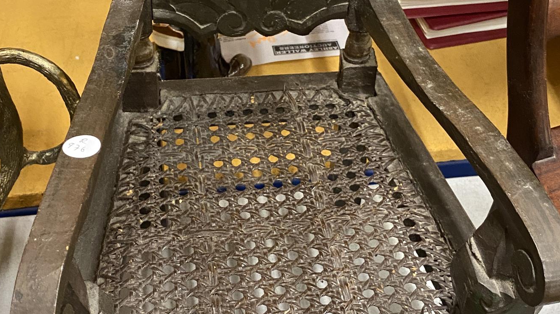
From where this photo was taken, how far away is the caned seat at pixel column 267, row 236 in inches? Reply in plain English.
Answer: From the lens, the caned seat at pixel column 267, row 236 is about 32.4 inches away.
How far away from the viewer does the chair armrest at pixel column 65, row 211 sit in inches? Reply in plain English.
Answer: The chair armrest at pixel column 65, row 211 lies at roughly 26.6 inches from the camera.
Quick one: depth of pixel column 145, row 234 in inches? Reply in plain English.
Answer: Pixel column 145, row 234 sits 32.1 inches from the camera.
how far is it the caned seat at pixel column 267, row 236 to the chair armrest at pixel column 65, row 211
Report lengths in inches. Reply in plain English.
Answer: As the crow flies, the caned seat at pixel column 267, row 236 to the chair armrest at pixel column 65, row 211 is 8.0 inches.
Measure the straight-line distance from pixel column 202, row 168 to pixel column 145, row 234. Report lengths in inches. Reply in plain English.
Answer: Straight-line distance, pixel column 202, row 168 to pixel column 145, row 234: 3.4 inches.
